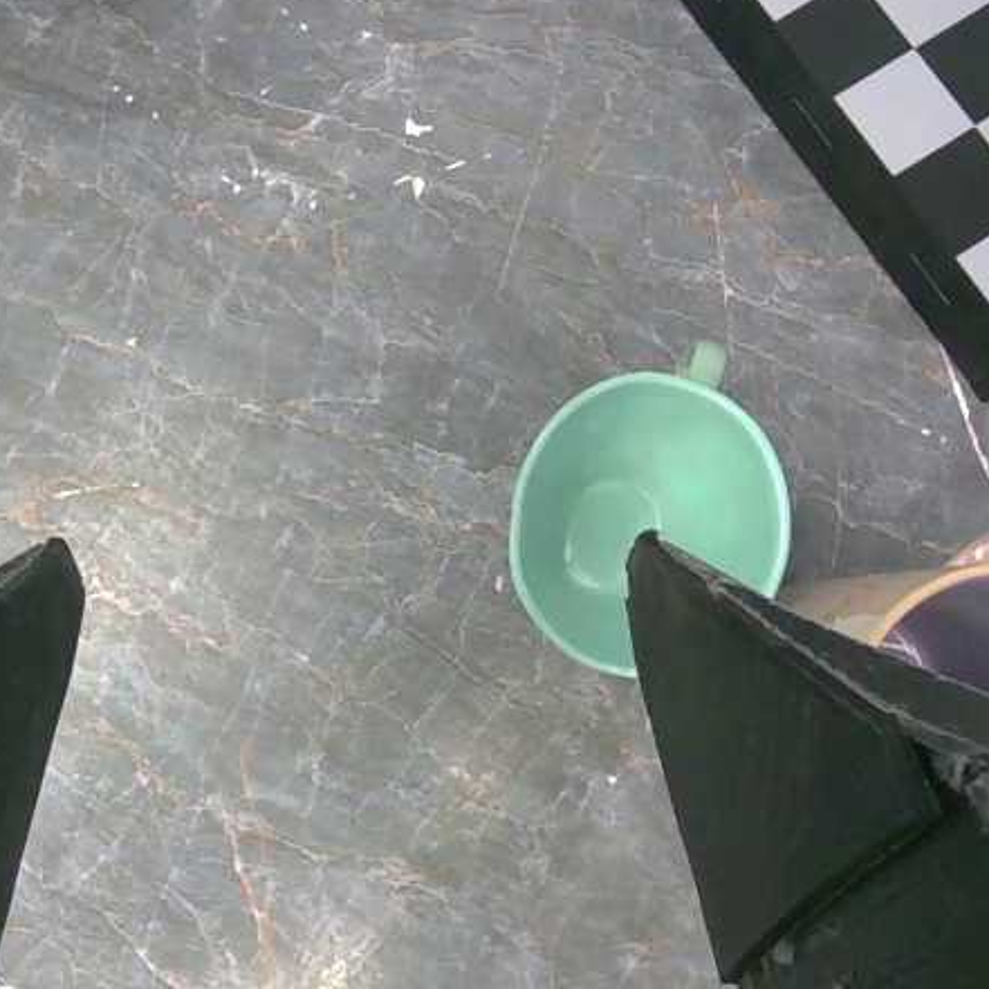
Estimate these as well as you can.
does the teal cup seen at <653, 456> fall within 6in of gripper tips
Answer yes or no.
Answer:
No.
